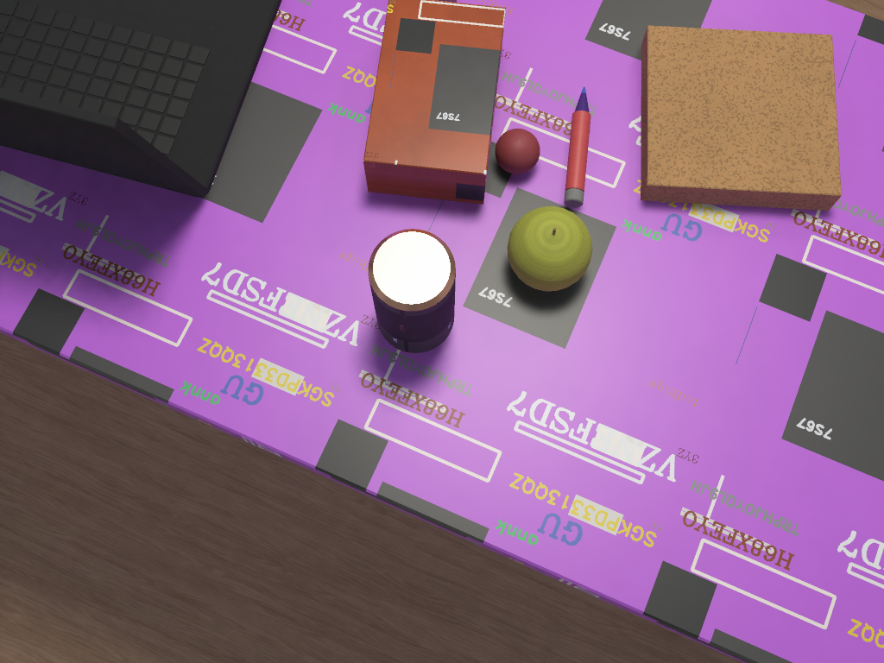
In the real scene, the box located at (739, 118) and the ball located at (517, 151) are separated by 8 inches, point to point.
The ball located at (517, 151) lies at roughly 36 inches from the camera.
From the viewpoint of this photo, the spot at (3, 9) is 38 inches away.
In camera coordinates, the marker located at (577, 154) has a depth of 37 inches.
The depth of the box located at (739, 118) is 36 inches.
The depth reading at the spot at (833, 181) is 36 inches.
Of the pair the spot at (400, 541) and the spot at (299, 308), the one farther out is the spot at (400, 541).
